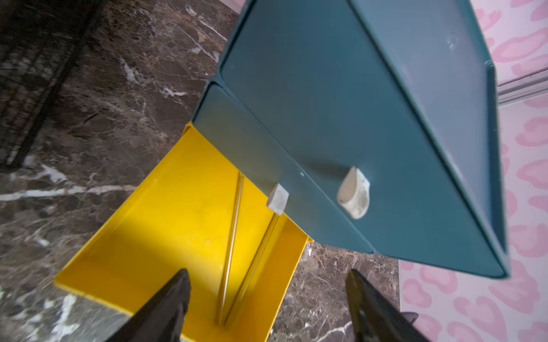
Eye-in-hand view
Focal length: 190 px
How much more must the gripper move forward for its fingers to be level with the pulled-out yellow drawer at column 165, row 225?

Approx. 10.6 cm.

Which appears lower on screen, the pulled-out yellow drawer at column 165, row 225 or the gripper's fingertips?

In the picture, the gripper's fingertips appear lower than the pulled-out yellow drawer at column 165, row 225.

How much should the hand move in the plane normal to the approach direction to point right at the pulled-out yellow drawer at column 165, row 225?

Move 11.5 cm left and 6.2 cm down.

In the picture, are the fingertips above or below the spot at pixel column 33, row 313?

The fingertips appear above the spot at pixel column 33, row 313 in the picture.

